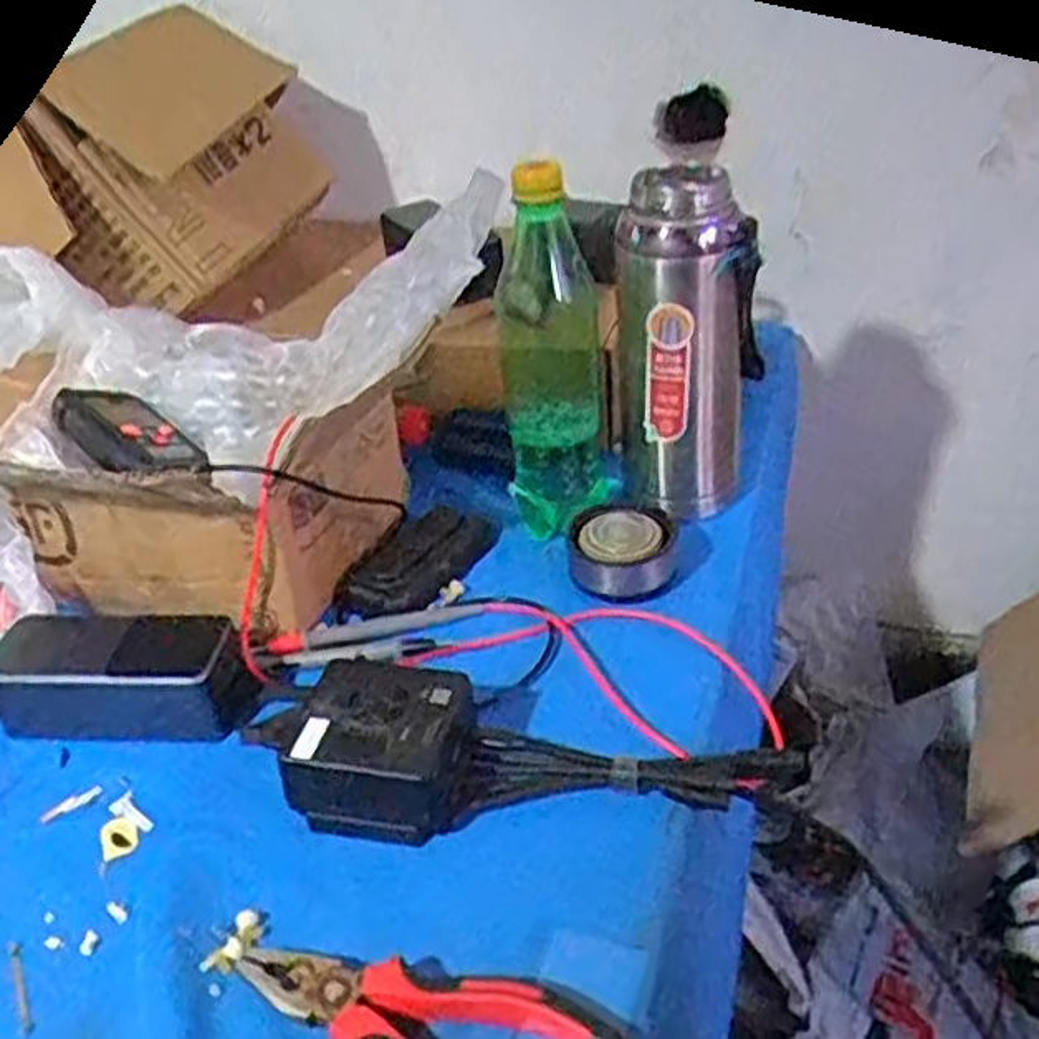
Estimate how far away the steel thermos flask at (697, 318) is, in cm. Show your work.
Endpoints: (683, 162), (693, 519)
Physical size ≈ 22.9 cm
Size in pixels = √((693 − 683)² + (519 − 162)²) = 357 px
Focal length ≈ 1060 px
Distance from the camera = focal length × physical size / size in pixels = 1060 × 22.9 / 357 = 68.0 cm
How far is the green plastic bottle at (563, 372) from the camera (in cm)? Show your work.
Endpoints: (528, 159), (563, 530)
Physical size ≈ 23.8 cm
Size in pixels = √((563 − 528)² + (530 − 159)²) = 373 px
Distance from the camera = focal length × physical size / size in pixels = 1060 × 23.8 / 373 = 67.6 cm
